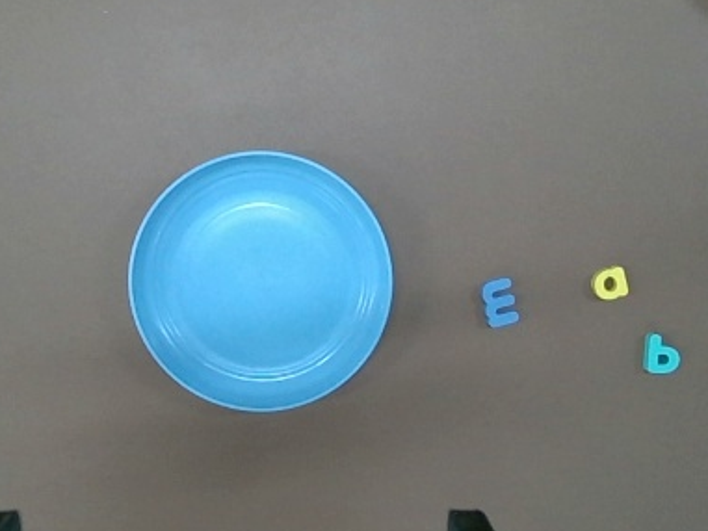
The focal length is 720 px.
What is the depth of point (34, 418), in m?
0.57
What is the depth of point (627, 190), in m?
0.56
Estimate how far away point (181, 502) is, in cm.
58.1
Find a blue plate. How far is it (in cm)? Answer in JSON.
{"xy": [262, 264], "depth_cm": 55.6}
